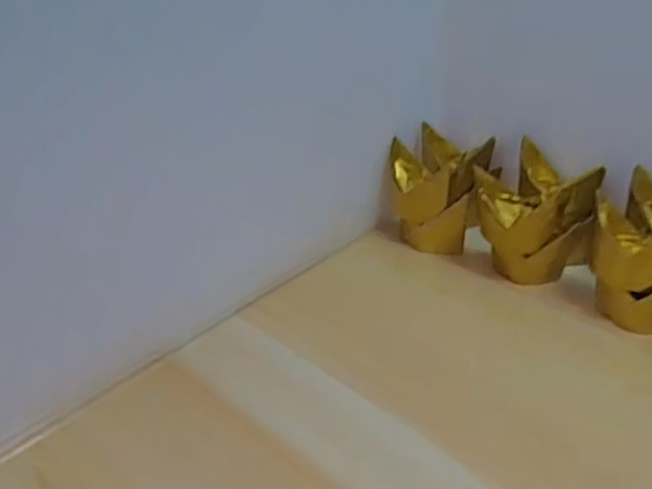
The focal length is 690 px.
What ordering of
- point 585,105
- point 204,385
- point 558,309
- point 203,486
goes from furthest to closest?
point 585,105 > point 558,309 > point 204,385 > point 203,486

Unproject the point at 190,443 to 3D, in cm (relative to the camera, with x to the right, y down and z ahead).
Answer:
(-6.6, 9.7, 33.9)

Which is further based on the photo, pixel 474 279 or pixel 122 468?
pixel 474 279

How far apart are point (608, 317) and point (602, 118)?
1.654 feet

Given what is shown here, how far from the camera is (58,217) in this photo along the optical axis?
51.0cm

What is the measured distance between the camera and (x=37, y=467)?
332 mm

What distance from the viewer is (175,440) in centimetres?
34.1

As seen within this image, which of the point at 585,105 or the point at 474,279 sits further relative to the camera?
the point at 585,105

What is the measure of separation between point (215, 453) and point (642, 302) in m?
0.247

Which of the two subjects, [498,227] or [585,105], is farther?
[585,105]

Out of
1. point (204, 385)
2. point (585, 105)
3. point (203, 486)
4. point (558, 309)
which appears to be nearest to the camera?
point (203, 486)

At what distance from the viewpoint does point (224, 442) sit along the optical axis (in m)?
0.338

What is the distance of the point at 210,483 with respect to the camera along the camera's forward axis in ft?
1.052

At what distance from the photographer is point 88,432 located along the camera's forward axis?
1.138ft

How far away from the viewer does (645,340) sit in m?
0.394

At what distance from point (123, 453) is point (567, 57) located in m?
0.681

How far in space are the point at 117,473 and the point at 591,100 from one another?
0.717 meters

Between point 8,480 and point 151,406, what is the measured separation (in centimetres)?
7.2

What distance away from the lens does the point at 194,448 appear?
13.21 inches

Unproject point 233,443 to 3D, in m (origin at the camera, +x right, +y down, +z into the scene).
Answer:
(-0.045, 0.097, 0.338)

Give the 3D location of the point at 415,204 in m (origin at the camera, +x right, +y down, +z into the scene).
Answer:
(0.060, -0.027, 0.466)

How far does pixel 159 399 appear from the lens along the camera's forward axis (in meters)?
0.364

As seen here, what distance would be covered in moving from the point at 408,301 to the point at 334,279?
2.08 inches
